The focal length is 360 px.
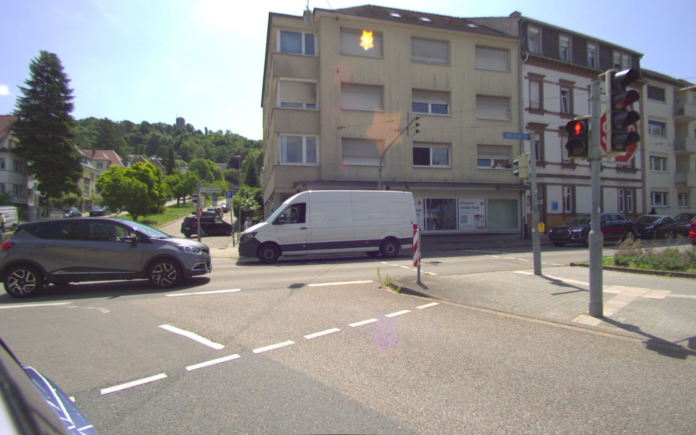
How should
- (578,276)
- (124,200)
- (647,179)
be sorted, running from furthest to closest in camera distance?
(124,200) → (647,179) → (578,276)

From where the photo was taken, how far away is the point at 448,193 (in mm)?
20689

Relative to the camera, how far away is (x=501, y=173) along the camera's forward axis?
22.1m

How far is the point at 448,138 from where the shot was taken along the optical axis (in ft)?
69.7

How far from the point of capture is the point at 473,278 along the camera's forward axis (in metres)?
8.11

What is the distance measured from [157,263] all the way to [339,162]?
12853 millimetres

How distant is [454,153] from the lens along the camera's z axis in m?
21.3

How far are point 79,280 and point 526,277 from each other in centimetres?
955

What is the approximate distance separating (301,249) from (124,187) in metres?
29.2

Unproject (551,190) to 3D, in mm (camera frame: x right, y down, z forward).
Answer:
(13672, -1623, 23620)

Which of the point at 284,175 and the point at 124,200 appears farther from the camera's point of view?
the point at 124,200

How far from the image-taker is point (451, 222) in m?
26.7

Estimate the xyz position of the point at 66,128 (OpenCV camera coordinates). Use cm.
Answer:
(-3698, -1135, 4838)

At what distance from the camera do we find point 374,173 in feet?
65.6

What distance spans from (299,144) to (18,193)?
4657cm

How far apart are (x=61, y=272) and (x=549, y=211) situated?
987 inches

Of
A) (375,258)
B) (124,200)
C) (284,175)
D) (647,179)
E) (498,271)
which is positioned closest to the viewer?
(498,271)

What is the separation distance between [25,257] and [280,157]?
1326cm

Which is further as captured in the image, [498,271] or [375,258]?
[375,258]

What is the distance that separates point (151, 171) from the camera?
37.8 metres

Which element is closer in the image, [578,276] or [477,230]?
[578,276]

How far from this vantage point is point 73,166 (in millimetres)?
49955

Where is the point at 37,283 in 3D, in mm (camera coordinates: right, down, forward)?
(-6176, 1313, 7310)
